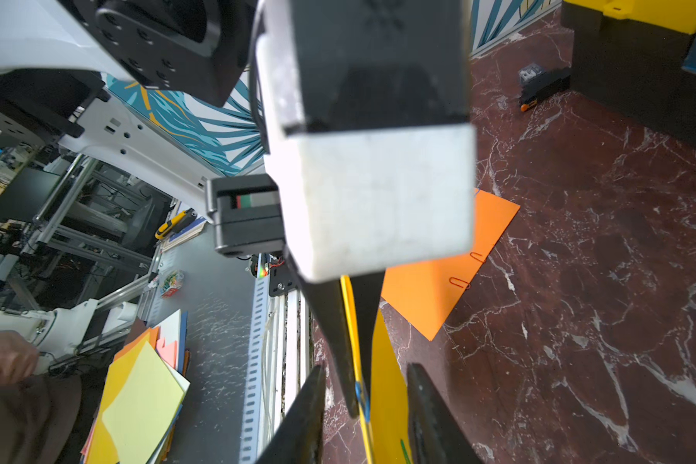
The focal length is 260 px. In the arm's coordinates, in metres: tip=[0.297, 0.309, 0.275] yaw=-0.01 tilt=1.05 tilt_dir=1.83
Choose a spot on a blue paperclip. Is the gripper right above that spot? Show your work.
Blue paperclip: pixel (361, 394)
Going straight down, the gripper lands at: (460, 388)
Gap right in the image ~ -0.013 m
Gap up in the image ~ -0.005 m
Image right, in the arm's axes = (cos(yaw), sin(yaw)) = (cos(-0.01), sin(-0.01)) = (1.000, -0.010)
Image up, in the arm's axes = (-sin(yaw), cos(yaw)) = (0.010, 1.000)
Move = gap right * image right + gap up * image up = -0.013 * (1.000, -0.010) + (-0.005) * (0.010, 1.000) = (-0.013, -0.005) m
Goal = tip + move = (0.297, 0.309) + (-0.013, -0.005) = (0.284, 0.304) m
Distance to move = sqrt((-0.013)**2 + (-0.005)**2) = 0.014 m
Lined up (within 0.02 m)? 0.014 < 0.02, so yes
